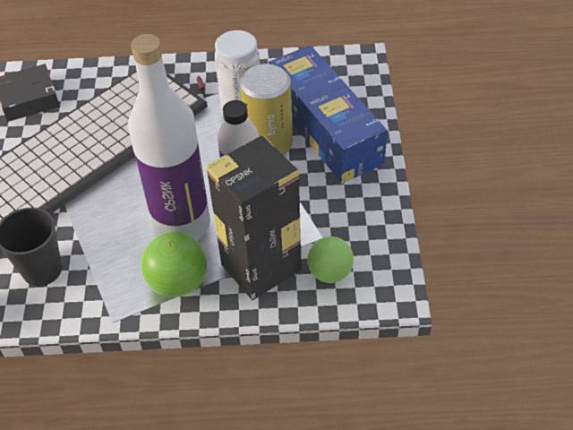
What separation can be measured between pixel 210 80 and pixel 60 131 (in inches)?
9.34

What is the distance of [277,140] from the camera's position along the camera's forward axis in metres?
1.171

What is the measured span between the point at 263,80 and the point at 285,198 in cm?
23.2

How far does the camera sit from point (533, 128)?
2.387 m

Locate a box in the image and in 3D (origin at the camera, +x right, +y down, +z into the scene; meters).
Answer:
[257,215], at (-0.032, 0.000, 0.942)

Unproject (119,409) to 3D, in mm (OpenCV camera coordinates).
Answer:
(-366, 426, 1894)

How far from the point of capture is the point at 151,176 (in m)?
1.013

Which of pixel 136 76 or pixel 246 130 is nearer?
pixel 246 130

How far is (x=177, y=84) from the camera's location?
128.1cm

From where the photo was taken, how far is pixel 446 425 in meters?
1.848

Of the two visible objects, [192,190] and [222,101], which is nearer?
[192,190]

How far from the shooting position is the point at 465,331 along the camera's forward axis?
1991 millimetres

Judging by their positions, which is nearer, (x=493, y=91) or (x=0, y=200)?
(x=0, y=200)

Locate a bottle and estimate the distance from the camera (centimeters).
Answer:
(166,148), 97.2 centimeters

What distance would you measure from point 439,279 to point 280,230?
116.1 centimetres

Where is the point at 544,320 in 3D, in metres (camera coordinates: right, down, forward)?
(0.598, 0.244, 2.004)

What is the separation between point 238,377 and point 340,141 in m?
0.947

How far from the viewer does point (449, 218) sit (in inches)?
86.59

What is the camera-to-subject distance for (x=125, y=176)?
1.189 metres
